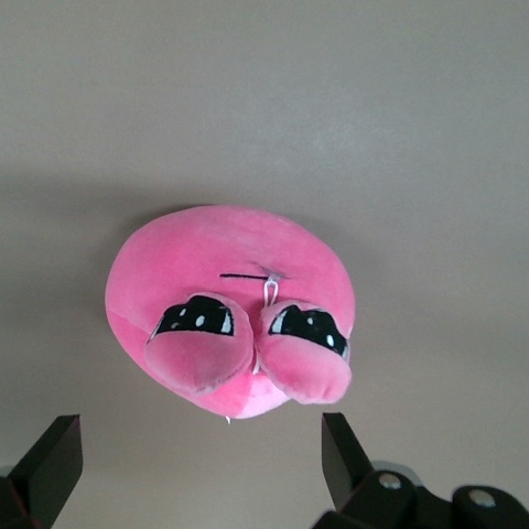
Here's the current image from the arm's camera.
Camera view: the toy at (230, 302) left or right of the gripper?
right
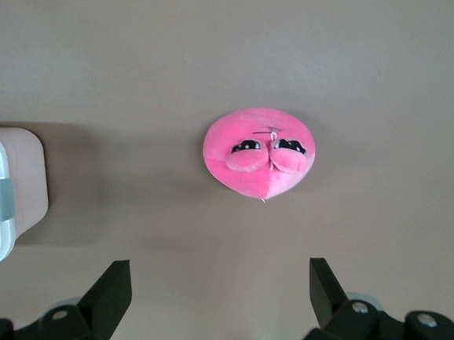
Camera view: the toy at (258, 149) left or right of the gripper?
right
